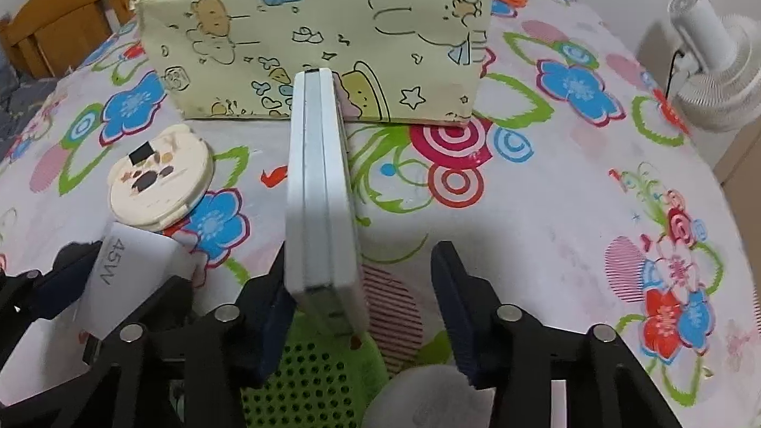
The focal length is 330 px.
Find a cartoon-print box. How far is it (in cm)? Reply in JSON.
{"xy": [315, 33], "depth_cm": 15.5}
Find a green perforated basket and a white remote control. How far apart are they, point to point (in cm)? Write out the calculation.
Green perforated basket: pixel (311, 395), depth ≈ 9.8 cm
White remote control: pixel (321, 201), depth ≈ 10.2 cm
Gap in the image plane ≈ 7.2 cm
Depth gap = 10.2 − 9.8 = 0.4 cm
Distance = √(gap in the image plane² + depth gap²) = √(7.2² + 0.4²) = 7.2 cm
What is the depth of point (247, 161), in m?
0.183
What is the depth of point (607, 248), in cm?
13.4
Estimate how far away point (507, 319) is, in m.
0.067
